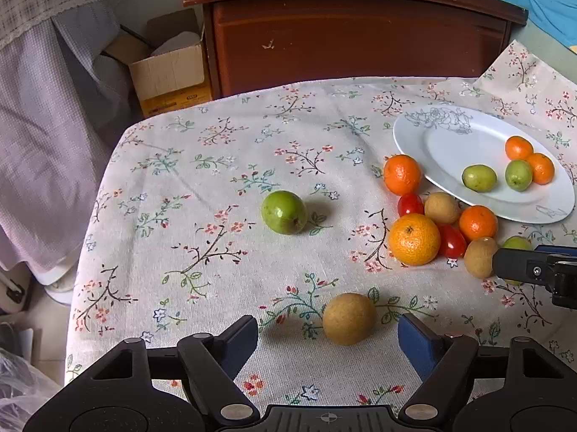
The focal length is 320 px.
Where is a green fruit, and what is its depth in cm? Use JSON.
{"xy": [283, 210], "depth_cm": 20.4}
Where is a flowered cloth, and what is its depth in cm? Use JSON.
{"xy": [180, 254], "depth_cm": 20.6}
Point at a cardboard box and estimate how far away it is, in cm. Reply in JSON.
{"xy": [171, 81], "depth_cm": 41.6}
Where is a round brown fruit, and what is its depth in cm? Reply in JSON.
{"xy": [478, 260], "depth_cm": 19.2}
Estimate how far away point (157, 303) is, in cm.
17.9
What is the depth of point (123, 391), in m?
0.059
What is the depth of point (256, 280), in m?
0.196
